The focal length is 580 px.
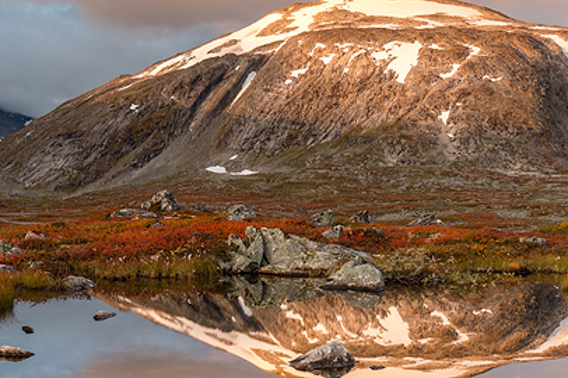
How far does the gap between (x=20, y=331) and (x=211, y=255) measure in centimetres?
2033

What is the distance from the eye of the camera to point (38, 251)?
37158mm

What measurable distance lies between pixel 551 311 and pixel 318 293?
9.89 m

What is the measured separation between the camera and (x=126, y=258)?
35.2 meters

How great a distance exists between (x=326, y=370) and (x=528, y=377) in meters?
4.94

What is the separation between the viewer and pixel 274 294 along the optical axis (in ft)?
100

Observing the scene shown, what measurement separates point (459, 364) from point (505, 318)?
814 cm

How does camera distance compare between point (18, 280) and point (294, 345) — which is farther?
point (18, 280)

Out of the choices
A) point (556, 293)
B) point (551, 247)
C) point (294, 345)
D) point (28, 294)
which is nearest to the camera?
point (294, 345)

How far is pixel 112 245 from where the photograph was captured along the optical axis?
37652 millimetres

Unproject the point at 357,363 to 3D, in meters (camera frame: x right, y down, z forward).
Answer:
(1.92, 5.14, 17.57)

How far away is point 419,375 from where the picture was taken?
1646 centimetres

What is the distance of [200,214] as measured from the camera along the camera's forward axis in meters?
72.0

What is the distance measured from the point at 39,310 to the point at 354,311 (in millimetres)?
13699

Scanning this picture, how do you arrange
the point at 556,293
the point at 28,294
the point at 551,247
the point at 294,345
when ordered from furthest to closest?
the point at 551,247, the point at 556,293, the point at 28,294, the point at 294,345

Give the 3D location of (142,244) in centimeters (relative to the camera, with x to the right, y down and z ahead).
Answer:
(-968, 381, 3811)

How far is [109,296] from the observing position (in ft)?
90.3

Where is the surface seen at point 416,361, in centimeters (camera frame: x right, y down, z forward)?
(357, 515, 1814)

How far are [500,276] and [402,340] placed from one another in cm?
1742

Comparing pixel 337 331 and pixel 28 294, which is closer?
pixel 337 331

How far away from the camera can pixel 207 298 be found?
28.4 m

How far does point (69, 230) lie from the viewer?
50579mm

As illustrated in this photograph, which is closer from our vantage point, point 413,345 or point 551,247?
point 413,345
